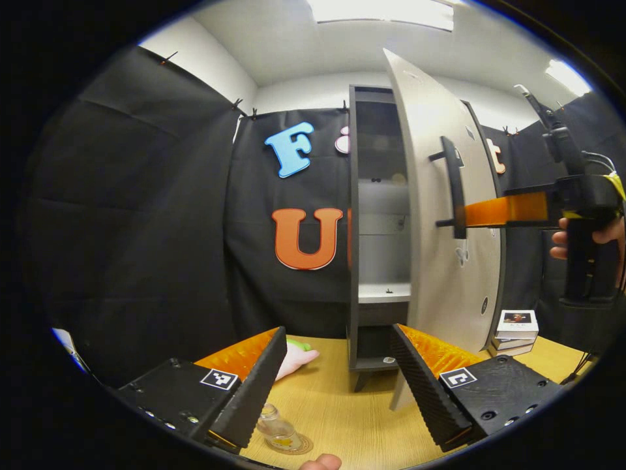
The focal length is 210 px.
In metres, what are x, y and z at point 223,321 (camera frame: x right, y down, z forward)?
(-0.416, 0.431, 0.806)

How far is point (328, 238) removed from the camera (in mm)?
847

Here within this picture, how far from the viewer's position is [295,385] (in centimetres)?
44.8

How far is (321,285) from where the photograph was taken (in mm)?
823

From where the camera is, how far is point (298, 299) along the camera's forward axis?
33.04 inches

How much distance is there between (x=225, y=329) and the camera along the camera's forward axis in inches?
31.65

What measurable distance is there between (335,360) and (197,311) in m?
0.58

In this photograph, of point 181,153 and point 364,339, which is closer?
point 364,339

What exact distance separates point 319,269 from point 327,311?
0.675 feet

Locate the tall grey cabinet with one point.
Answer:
[361,195]

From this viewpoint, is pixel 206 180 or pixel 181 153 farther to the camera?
pixel 206 180

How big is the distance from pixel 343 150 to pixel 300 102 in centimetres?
101.6

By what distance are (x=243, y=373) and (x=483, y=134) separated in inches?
27.14

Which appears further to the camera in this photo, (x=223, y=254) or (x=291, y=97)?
(x=291, y=97)

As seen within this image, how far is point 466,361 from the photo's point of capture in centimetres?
6.6

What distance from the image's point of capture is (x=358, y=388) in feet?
1.29

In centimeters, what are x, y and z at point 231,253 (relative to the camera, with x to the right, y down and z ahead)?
(-37.5, 9.4, 90.6)

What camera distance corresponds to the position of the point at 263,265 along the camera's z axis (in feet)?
2.91

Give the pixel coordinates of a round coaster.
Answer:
(294,446)

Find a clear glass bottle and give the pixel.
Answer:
[273, 427]
